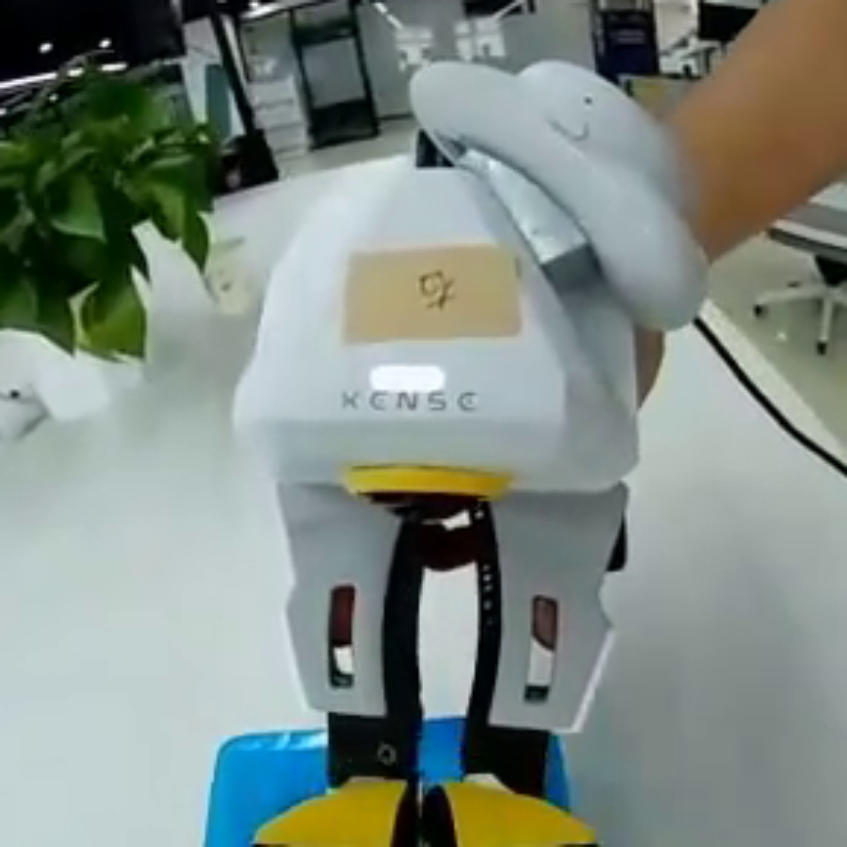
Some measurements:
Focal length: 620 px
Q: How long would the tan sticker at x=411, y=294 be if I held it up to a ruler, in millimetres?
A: About 25 mm, I think.
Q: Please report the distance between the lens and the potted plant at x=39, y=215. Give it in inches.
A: The potted plant at x=39, y=215 sits about 14.4 in away.
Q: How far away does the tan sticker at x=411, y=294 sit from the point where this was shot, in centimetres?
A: About 8.7 cm.
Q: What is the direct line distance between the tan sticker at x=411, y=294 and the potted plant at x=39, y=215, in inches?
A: roughly 17.3 in
